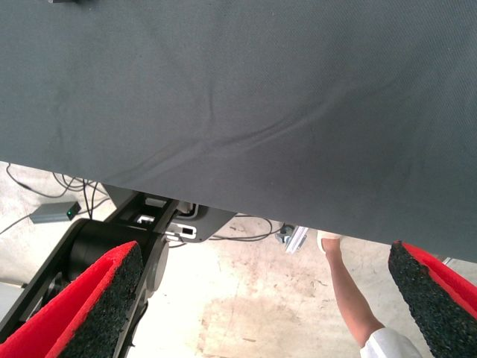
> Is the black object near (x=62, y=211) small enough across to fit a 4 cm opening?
no
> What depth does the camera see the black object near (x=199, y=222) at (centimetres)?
103.8 cm
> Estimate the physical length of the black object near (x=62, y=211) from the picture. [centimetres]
24.9 cm
